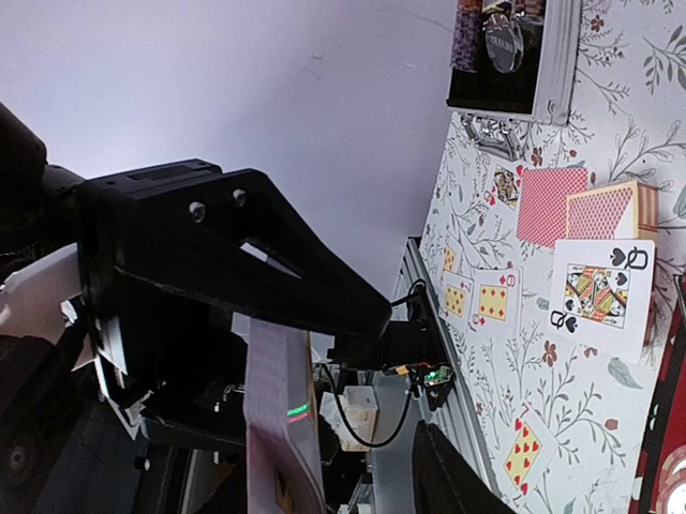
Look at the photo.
[request] The small deck located at <611, 210> — depth? Use millimeters.
[reply] Close to 169 mm.
[request] Which one is less deep in the scene, the open silver case located at <515, 54> or the edge-on card located at <277, 428>?
[reply] Closer: the edge-on card
[request] how far the point at <456, 86> from the open silver case located at <515, 54>
Use millimeters.
[reply] roughly 117 mm
[request] Where along the depth axis is the point at <456, 86>, counting from the camera? Use millimeters.
[reply] 387 mm or so.
[request] dist the small deck located at <611, 210> to the edge-on card located at <277, 428>? Use millimeters.
[reply] roughly 204 mm
